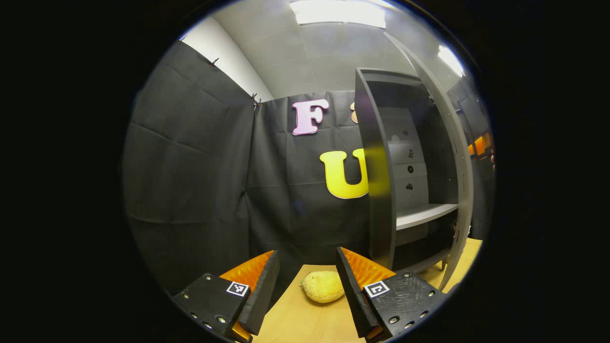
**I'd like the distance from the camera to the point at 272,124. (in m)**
1.210 m

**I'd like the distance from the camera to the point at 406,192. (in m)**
0.664 m

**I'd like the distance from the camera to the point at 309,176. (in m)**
0.980 m

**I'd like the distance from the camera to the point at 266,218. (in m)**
0.976 m

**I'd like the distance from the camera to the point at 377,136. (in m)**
0.466 m

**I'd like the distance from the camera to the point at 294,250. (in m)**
0.881 m

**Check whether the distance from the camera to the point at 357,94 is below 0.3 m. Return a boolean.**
false

